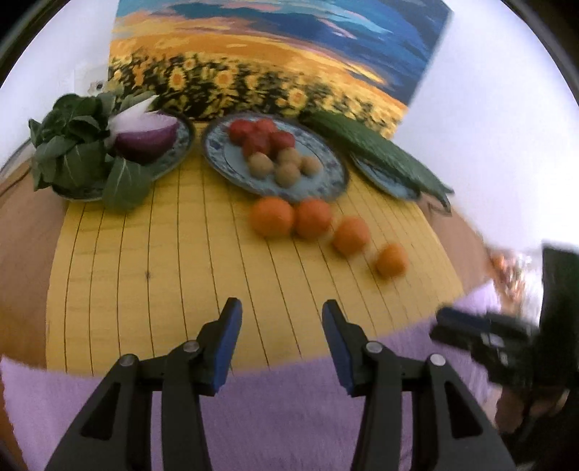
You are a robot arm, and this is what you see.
Where along the depth axis is the yellow grid board near 137,282, counting from the camera?
(A) 0.130 m
(B) 0.074 m
A

Would a 0.02 m slot accommodate the end orange near 272,216 widthwise?
(A) Yes
(B) No
B

Could you tell me how far apart the yellow grid board near 137,282 and the cucumber near 360,141 really are?
(A) 0.139 m
(B) 0.029 m
(C) 0.306 m
(D) 0.063 m
C

The cucumber near 360,141 or the end orange near 272,216, farther from camera?
(A) the end orange
(B) the cucumber
B

